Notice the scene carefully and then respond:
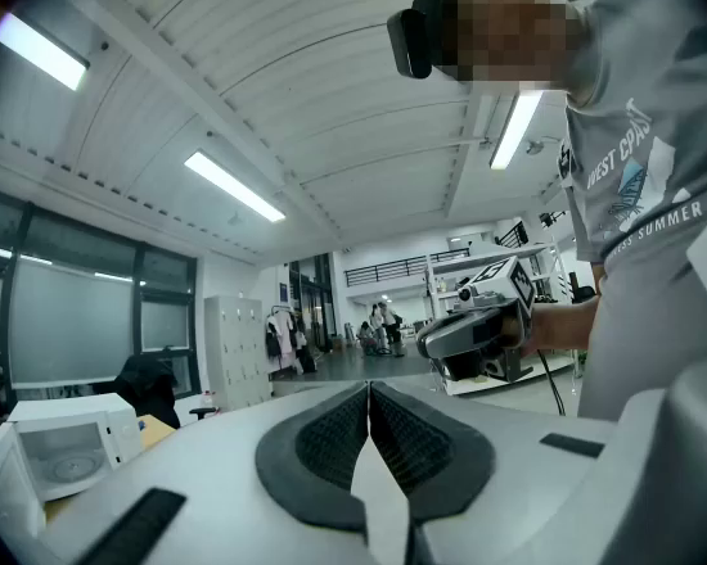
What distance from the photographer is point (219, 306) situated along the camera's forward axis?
2.511 meters

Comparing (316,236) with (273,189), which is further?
(316,236)

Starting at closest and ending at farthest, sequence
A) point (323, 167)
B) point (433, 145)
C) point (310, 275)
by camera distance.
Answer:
point (433, 145)
point (323, 167)
point (310, 275)

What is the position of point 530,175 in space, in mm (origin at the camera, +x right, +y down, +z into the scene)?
(2622, -1650, 2042)

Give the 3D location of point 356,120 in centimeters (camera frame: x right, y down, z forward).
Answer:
(0.7, -144.7, 143.9)

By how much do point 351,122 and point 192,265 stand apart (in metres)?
3.249

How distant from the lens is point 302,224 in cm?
314.4

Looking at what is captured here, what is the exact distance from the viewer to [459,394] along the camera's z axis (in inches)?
88.88

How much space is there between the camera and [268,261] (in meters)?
3.977

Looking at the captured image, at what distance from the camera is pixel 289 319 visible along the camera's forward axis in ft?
13.724

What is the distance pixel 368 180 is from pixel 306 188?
2.546 ft

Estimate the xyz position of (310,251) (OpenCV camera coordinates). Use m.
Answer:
(-0.829, -0.605, 3.680)

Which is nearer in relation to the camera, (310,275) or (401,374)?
(401,374)

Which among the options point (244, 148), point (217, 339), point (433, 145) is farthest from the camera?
point (217, 339)

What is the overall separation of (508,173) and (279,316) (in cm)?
479.7

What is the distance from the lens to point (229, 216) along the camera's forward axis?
8.375ft

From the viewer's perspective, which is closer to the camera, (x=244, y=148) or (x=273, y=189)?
(x=244, y=148)

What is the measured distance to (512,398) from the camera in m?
1.797

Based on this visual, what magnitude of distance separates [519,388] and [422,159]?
3.300 m

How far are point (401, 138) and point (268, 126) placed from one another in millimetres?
1264

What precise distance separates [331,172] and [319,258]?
366.0cm

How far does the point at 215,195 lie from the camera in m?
2.067

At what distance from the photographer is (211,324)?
8.221 ft
